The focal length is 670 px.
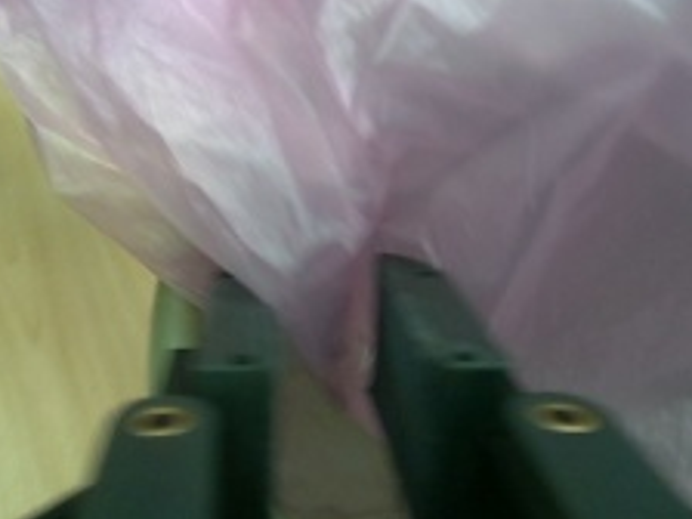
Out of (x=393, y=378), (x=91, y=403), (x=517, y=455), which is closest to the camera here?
(x=517, y=455)

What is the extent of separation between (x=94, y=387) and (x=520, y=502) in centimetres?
27.2

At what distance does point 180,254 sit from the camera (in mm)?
111

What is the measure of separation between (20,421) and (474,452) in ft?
0.873

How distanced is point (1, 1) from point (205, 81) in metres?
0.041

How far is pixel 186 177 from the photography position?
9.5 centimetres

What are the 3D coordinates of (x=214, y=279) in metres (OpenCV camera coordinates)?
(-0.021, 0.003, 0.106)

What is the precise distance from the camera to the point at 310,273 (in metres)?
0.102

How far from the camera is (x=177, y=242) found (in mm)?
109

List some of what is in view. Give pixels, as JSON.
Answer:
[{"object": "bag", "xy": [579, 171]}]

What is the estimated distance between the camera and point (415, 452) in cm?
8.2

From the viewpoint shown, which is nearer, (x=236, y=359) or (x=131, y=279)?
(x=236, y=359)

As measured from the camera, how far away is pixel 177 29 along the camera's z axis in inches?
4.16

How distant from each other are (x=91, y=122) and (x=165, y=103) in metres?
0.016

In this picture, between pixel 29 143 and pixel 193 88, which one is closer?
pixel 193 88

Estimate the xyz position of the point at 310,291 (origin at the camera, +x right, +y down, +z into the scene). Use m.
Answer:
(-0.006, 0.005, 0.103)

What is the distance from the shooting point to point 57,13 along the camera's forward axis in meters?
0.102

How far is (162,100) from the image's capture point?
9.9 centimetres
